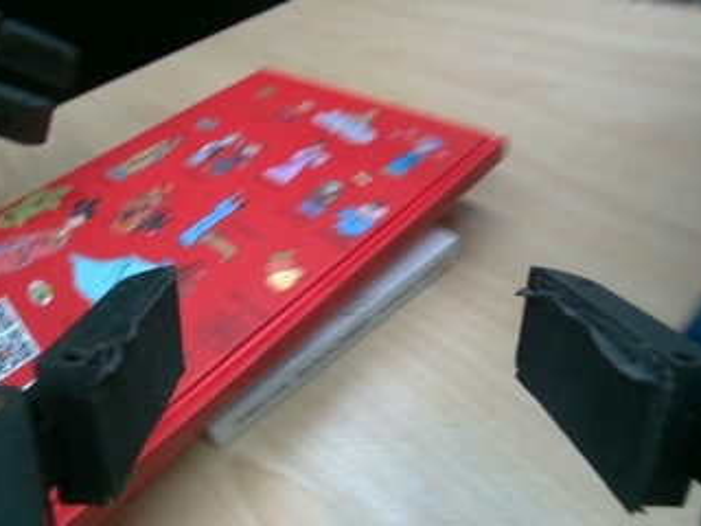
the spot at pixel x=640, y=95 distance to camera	311 millimeters.
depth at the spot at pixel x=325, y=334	181 millimeters.
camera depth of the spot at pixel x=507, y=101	318 millimeters.
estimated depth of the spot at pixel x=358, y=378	186 millimeters.
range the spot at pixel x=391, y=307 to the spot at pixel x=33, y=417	155 millimeters.
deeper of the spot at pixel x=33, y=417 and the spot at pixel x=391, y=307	The spot at pixel x=391, y=307.
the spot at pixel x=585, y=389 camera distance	77 millimeters.
